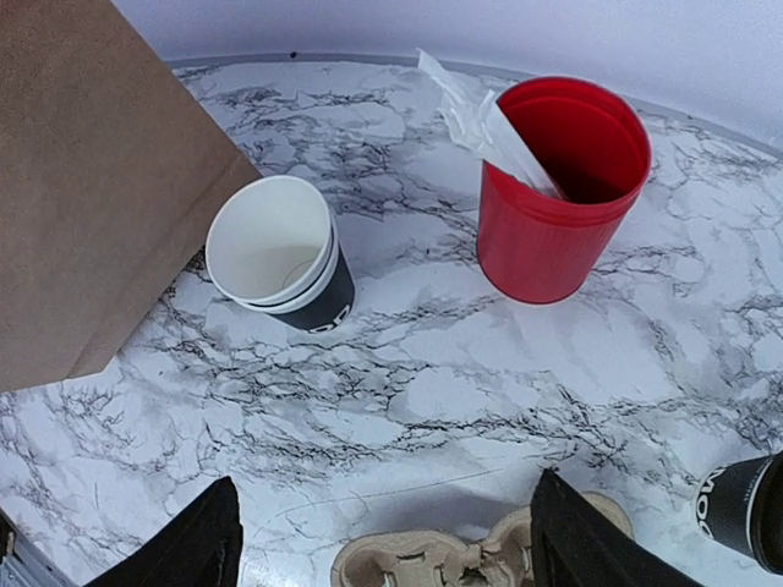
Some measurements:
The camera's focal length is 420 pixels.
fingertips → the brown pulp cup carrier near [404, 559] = 24.1 cm.
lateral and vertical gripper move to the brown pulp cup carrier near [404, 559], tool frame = Right: 1.7 cm; down: 21.9 cm.
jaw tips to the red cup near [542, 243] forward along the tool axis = 17.2 cm.
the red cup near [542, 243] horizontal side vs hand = Right.
